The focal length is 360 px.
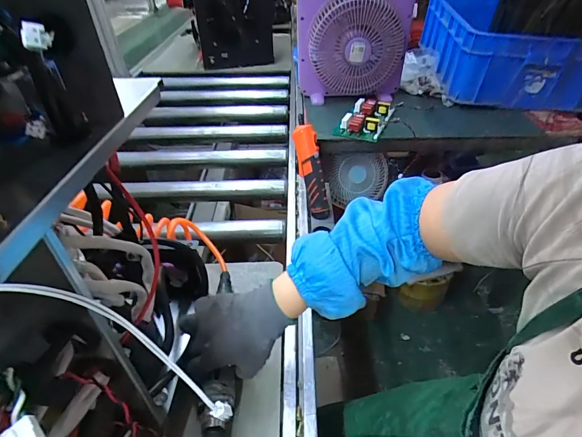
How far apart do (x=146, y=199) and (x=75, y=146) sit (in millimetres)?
580

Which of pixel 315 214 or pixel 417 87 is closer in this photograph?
pixel 315 214

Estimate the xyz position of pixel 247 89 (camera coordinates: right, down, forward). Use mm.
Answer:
(-148, -446, 1236)

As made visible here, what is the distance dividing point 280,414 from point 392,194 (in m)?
0.289

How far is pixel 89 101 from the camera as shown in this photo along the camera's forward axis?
0.299 meters

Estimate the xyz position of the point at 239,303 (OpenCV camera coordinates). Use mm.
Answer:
(-60, 98, 417)

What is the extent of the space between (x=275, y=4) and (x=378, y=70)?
0.760 metres

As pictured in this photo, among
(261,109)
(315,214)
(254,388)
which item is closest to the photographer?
(254,388)

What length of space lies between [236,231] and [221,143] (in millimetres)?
428

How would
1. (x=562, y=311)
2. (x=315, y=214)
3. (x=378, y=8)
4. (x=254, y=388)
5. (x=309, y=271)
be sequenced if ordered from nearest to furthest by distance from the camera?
(x=562, y=311) < (x=309, y=271) < (x=254, y=388) < (x=315, y=214) < (x=378, y=8)

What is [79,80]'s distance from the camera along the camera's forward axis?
0.958 ft

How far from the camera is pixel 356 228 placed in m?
0.404

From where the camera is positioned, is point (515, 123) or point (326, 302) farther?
point (515, 123)

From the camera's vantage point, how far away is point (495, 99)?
979mm

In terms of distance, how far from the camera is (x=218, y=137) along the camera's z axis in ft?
3.359

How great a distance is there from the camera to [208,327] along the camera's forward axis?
16.36 inches

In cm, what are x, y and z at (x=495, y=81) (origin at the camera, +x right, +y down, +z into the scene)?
(55.7, -37.3, 94.1)

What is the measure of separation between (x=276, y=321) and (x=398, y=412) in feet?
0.859

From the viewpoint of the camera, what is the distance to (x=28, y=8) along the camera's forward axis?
0.251m

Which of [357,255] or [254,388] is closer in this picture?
[357,255]

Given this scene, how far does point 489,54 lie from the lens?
2.951ft

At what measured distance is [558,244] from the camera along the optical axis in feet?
0.725

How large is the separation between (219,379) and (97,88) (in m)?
0.329
